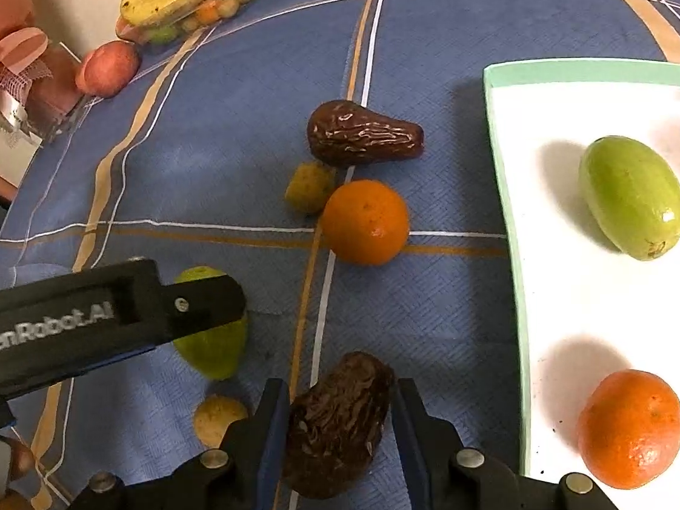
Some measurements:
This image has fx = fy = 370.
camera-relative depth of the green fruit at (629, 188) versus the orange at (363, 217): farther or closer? closer
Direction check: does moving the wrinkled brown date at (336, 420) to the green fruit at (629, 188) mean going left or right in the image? right
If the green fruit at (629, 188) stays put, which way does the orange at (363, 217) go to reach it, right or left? right
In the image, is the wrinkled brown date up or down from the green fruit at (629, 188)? down
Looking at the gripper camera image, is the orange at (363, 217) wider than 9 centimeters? no
